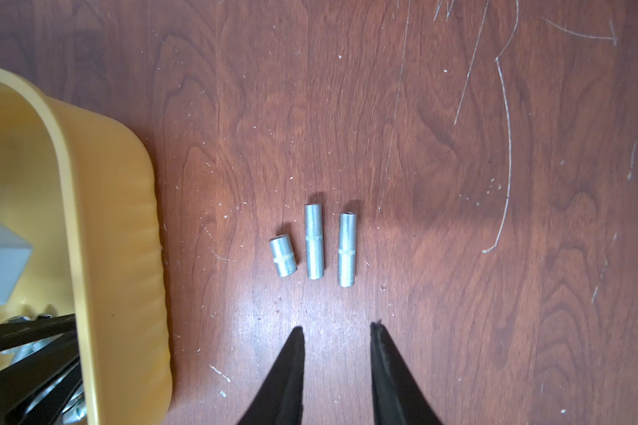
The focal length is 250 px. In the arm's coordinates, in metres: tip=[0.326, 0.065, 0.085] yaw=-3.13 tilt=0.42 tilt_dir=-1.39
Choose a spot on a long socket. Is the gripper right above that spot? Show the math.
Long socket: at (349, 219)
Spot straight below the gripper: (352, 278)
Error right in the image ≈ -0.002 m
Error up in the image ≈ 0.036 m
Image right, in the arm's axes = (cos(yaw), sin(yaw)) = (cos(-3.13), sin(-3.13)) = (-1.000, -0.012)
Image up, in the arm's axes = (-sin(yaw), cos(yaw)) = (0.012, -1.000)
Move = error right × image right + error up × image up = -0.002 × (-1.000, -0.012) + 0.036 × (0.012, -1.000) = (0.002, -0.036) m
Goal = tip + move = (0.326, 0.065) + (0.002, -0.036) = (0.328, 0.029) m
Distance to move = √(0.002² + (-0.036)²) = 0.036 m
Lined up (within 0.02 m)? 0.036 ≥ 0.02, so no
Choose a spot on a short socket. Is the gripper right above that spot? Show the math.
Short socket: at (280, 245)
Spot straight below the gripper: (352, 278)
Error right in the image ≈ -0.047 m
Error up in the image ≈ 0.020 m
Image right, in the arm's axes = (cos(yaw), sin(yaw)) = (cos(-3.13), sin(-3.13)) = (-1.000, -0.012)
Image up, in the arm's axes = (-sin(yaw), cos(yaw)) = (0.012, -1.000)
Move = error right × image right + error up × image up = -0.047 × (-1.000, -0.012) + 0.020 × (0.012, -1.000) = (0.047, -0.019) m
Goal = tip + move = (0.326, 0.065) + (0.047, -0.019) = (0.373, 0.046) m
Distance to move = √(0.047² + (-0.019)²) = 0.051 m
Lined up (within 0.02 m)? 0.051 ≥ 0.02, so no
